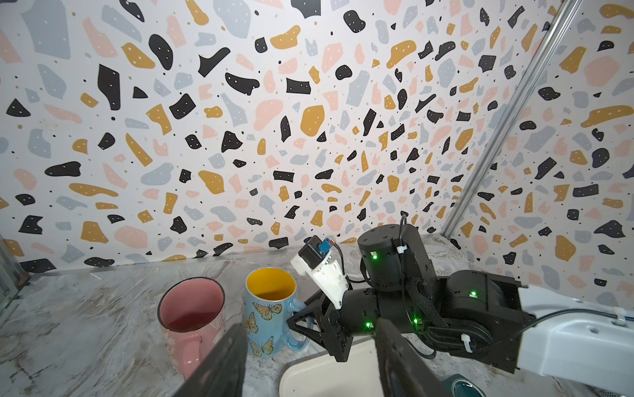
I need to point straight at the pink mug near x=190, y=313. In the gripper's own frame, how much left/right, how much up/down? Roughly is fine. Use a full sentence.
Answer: The sideways and vertical offset from the gripper's axis to the pink mug near x=190, y=313 is 20 cm to the left and 21 cm down.
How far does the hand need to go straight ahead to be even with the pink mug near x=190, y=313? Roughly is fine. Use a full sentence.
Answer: Depth-wise, along the approach, the pink mug near x=190, y=313 lies in front of the fingers by 19 cm.
